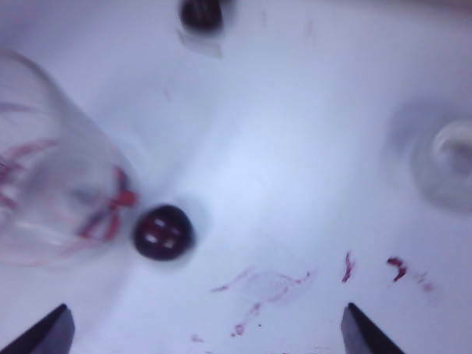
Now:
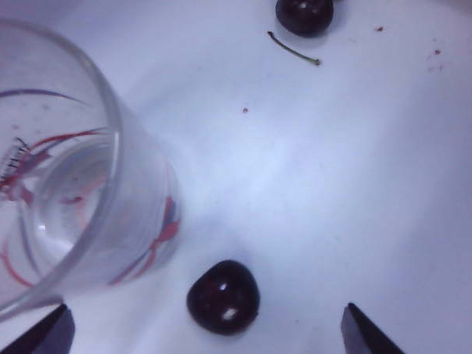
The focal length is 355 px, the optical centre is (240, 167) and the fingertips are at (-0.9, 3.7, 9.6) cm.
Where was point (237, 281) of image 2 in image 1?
[173, 220]
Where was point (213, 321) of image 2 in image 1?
[155, 251]
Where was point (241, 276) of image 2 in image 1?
[175, 215]
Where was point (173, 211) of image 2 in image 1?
[127, 182]
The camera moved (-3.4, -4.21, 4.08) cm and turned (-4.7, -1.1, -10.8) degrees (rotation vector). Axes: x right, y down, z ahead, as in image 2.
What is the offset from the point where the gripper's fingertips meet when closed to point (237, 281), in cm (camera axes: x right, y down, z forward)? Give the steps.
In image 1: (173, 220)
Lens distortion: small
Without the rotation = (173, 220) rotated by (4.7, 1.1, 10.8) degrees = (175, 178)
Parallax in y = 178 - 281 = -103 px
Pixels from centre = 178 - 167 = 11 px
Depth = (focal length × move down - pixels from centre × move ahead) / parallax = (355 × (-4.21) - 11 × 4.08) / (-103) = (-1494.55 - 44.88) / (-103) = -1539.43 / (-103) = 14.9 cm
Right of the camera = (x - centre x) × depth / focal length = (237 - 240) × 14.9 / 355 = -0.1 cm
Down from the camera = (y - centre y) × depth / focal length = (281 - 167) × 14.9 / 355 = 4.8 cm
From the fingertips = (right, down, depth) - fingertips = (-0.1, 4.8, 14.9) - (-0.9, 3.7, 9.6) = (0.8, 1.1, 5.3) cm
Between the fingers? no
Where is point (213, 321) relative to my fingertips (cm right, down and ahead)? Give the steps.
In image 1: (155, 251)
Lens distortion: small
Without the rotation = (155, 251) rotated by (4.7, 1.1, 10.8) degrees = (152, 204)
Parallax in y = 204 - 321 = -117 px
Pixels from centre = 204 - 167 = 37 px
Depth = (focal length × move down - pixels from centre × move ahead) / parallax = (355 × (-4.21) - 37 × 4.08) / (-117) = (-1494.55 - 150.96) / (-117) = -1645.51 / (-117) = 14.1 cm
Right of the camera = (x - centre x) × depth / focal length = (213 - 240) × 14.1 / 355 = -1.1 cm
Down from the camera = (y - centre y) × depth / focal length = (321 - 167) × 14.1 / 355 = 6.1 cm
From the fingertips = (right, down, depth) - fingertips = (-1.1, 6.1, 14.1) - (-0.9, 3.7, 9.6) = (-0.2, 2.4, 4.5) cm
Between the fingers? no
